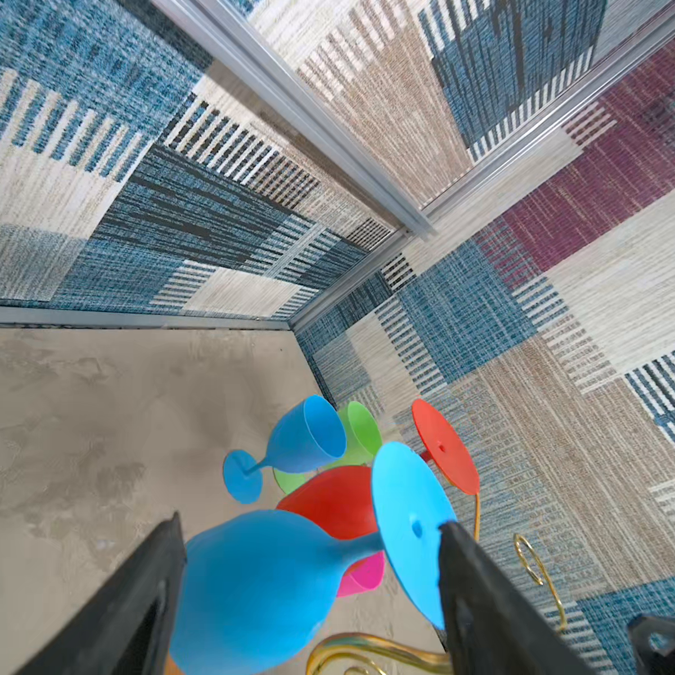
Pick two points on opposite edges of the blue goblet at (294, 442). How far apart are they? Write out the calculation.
Actual size ≈ 18.6 cm
Opposite edges: (224, 481), (340, 418)
Apparent size = √((340 − 224)² + (481 − 418)²) = 132 px
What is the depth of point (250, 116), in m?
0.410
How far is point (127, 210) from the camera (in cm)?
43.8
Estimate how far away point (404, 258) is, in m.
0.839
